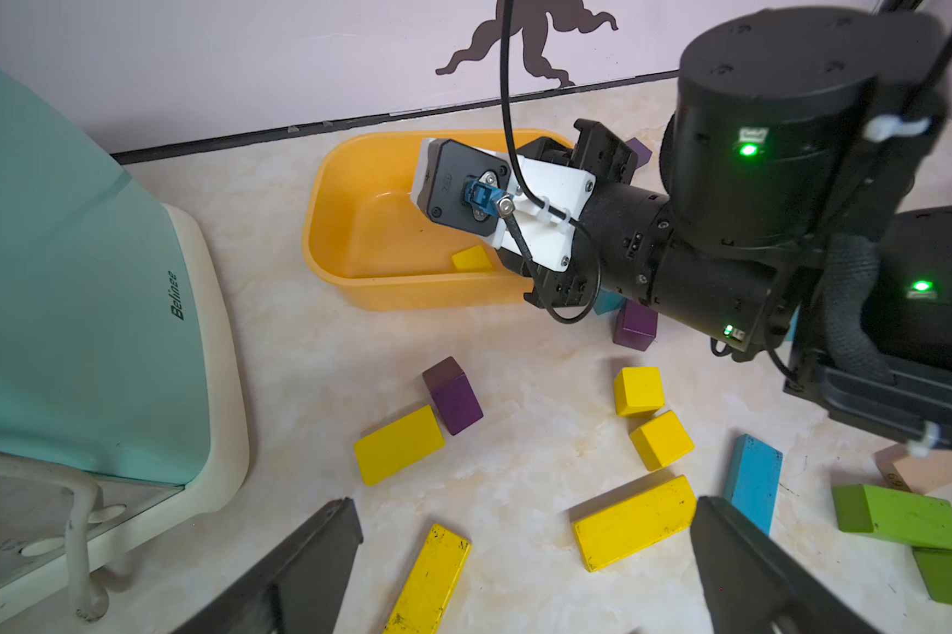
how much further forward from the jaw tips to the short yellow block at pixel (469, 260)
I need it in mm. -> 245 mm
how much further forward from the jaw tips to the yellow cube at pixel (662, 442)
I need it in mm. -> 137 mm
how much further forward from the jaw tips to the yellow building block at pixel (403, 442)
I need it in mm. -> 141 mm
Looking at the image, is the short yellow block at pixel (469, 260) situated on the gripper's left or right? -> left
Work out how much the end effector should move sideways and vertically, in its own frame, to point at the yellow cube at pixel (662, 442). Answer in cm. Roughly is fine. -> 10 cm right, 11 cm down
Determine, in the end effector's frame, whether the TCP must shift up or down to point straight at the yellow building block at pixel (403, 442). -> down
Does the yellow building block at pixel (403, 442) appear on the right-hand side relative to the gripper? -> no
